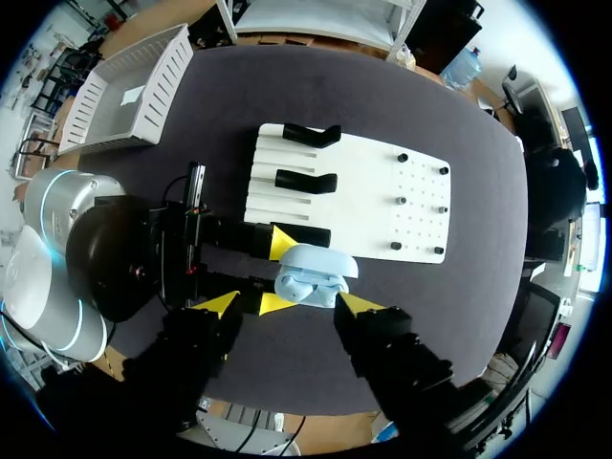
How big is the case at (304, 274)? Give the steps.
True span ≈ 4.6 cm
Edges: (279, 268), (347, 285)
Span in pixels = sqrt((347 - 279)^2 + (285 - 268)^2) = 70 px
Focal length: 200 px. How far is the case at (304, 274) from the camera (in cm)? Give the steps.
Distance = focal length * true span / span in pixels = 200 * 4.6 / 70 = 13.1 cm
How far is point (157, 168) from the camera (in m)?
0.257
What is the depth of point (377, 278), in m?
0.252
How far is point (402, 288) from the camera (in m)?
0.252
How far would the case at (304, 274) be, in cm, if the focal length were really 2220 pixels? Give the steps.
Distance = focal length * true span / span in pixels = 2220 * 4.6 / 70 = 145.9 cm
